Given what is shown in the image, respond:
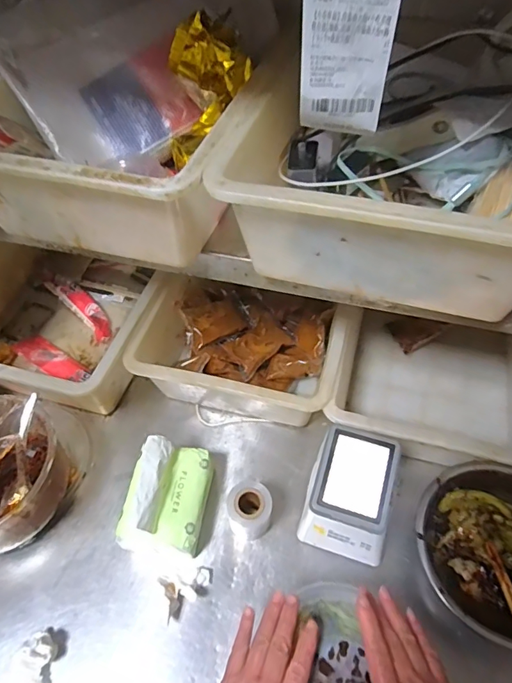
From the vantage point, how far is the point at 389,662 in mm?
401

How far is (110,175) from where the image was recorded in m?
0.347

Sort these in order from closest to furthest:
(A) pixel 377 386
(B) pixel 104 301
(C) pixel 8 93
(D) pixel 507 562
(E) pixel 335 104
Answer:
(E) pixel 335 104 < (C) pixel 8 93 < (D) pixel 507 562 < (A) pixel 377 386 < (B) pixel 104 301

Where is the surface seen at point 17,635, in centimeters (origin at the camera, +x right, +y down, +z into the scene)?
(-26.3, 32.3, 52.1)

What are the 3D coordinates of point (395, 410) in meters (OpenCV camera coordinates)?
(0.200, 0.098, 0.659)

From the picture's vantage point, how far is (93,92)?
1.598ft

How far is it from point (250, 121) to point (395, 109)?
16.2 centimetres

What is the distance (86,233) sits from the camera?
1.493 ft

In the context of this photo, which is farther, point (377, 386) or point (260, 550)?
point (377, 386)

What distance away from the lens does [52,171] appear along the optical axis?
1.184ft

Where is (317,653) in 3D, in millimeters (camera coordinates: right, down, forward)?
(56, 286, 432)

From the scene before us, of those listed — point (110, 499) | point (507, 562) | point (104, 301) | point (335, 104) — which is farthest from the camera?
point (104, 301)

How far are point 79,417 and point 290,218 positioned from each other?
486 millimetres

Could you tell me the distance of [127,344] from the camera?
0.612 meters

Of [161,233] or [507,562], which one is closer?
[161,233]

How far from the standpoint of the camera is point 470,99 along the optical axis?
40.1cm

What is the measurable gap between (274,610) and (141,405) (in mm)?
349

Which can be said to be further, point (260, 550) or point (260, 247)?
point (260, 550)

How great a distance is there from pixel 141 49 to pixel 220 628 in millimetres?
643

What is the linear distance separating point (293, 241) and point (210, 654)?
0.449 meters

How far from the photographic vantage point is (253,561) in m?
0.564

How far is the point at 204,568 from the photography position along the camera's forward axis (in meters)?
0.545

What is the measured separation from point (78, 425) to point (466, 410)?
563 millimetres
